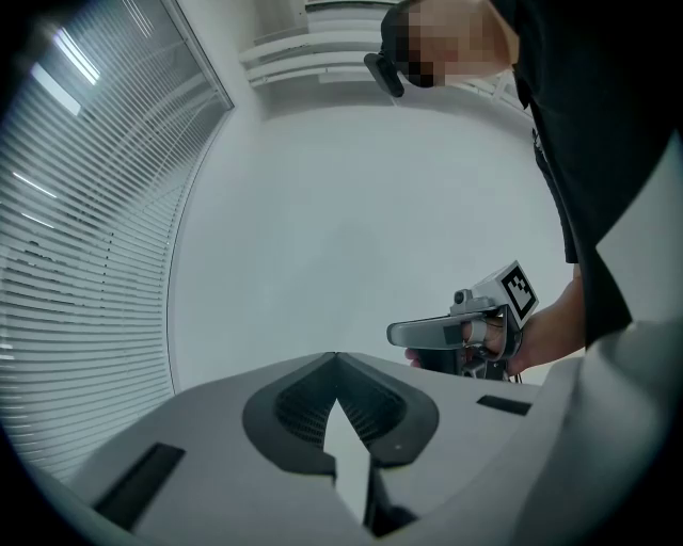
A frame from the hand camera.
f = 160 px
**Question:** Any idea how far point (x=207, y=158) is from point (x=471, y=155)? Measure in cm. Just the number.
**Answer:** 156.9

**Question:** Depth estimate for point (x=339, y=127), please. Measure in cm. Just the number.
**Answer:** 85.7

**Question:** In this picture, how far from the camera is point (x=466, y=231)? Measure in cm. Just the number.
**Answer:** 68.1

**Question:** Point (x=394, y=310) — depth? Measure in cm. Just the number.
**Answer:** 63.8

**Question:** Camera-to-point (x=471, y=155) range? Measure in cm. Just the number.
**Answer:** 77.2

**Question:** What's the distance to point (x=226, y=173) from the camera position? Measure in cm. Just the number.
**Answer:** 69.2

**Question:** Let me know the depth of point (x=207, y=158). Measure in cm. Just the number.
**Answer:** 53.9

